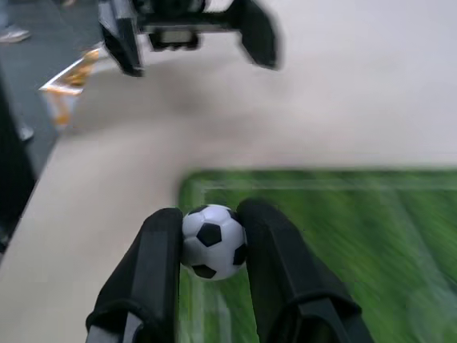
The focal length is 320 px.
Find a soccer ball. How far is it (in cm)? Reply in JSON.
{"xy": [214, 240], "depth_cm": 8.6}
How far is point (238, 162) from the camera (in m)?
0.208
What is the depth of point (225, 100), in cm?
26.2
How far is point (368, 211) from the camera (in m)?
0.172
